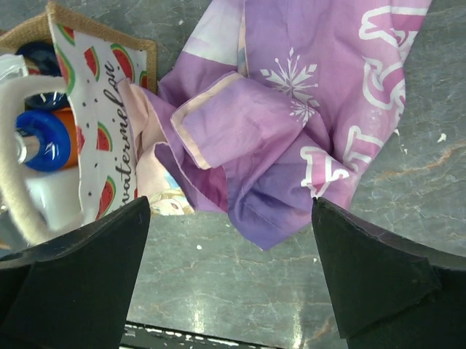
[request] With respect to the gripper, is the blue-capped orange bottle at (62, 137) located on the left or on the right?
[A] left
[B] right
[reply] A
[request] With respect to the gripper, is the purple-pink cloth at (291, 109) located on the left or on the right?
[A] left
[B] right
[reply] B
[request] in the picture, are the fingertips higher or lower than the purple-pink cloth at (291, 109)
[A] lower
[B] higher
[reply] A
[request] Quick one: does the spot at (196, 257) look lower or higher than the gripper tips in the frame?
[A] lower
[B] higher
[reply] A
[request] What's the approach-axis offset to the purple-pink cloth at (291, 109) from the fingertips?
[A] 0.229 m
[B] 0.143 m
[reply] B
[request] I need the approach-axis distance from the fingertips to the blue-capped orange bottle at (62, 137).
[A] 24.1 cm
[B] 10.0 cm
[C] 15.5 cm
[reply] B
